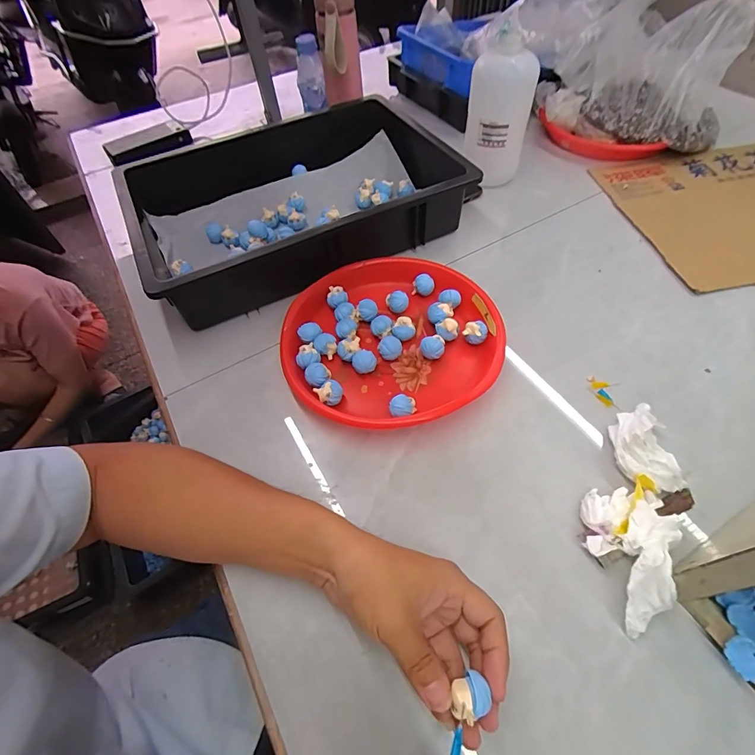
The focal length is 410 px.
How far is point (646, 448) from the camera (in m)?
0.38
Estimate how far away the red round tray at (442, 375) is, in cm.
49.4
